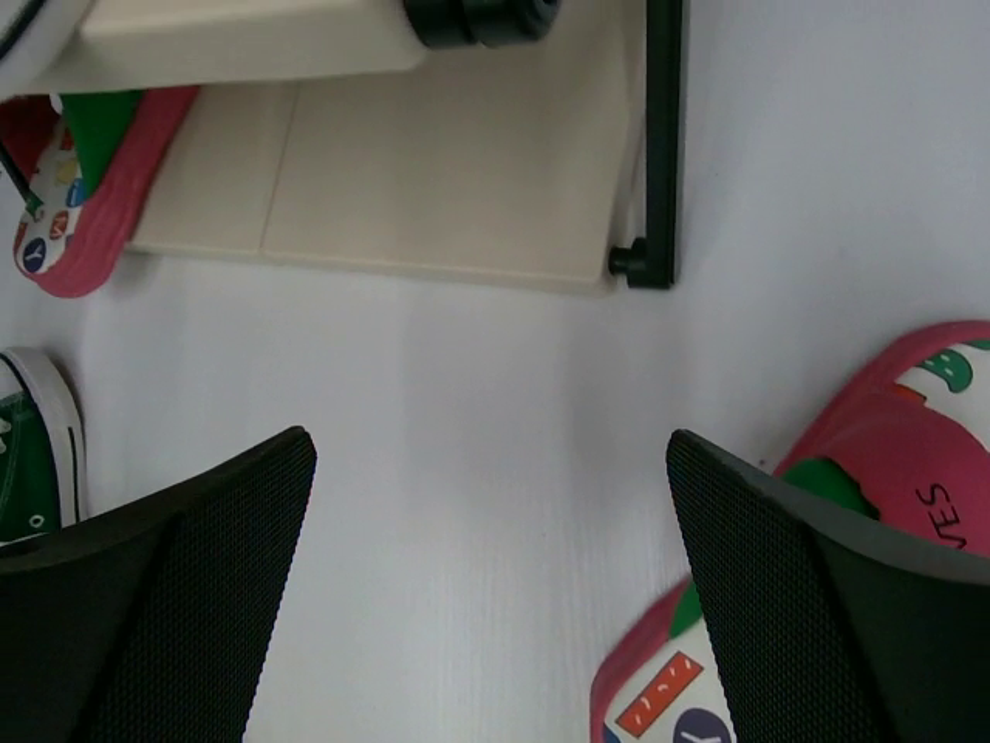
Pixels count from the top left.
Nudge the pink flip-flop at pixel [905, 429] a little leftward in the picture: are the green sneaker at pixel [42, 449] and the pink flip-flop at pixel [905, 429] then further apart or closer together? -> closer together
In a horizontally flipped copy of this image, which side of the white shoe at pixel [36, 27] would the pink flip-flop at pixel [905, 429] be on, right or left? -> left
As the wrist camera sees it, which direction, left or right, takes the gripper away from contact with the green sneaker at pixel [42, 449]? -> right
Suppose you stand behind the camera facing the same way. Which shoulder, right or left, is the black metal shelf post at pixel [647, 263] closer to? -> right
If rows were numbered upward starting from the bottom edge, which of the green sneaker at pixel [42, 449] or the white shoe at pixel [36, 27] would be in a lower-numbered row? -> the green sneaker
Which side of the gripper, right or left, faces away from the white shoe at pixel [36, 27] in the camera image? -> right
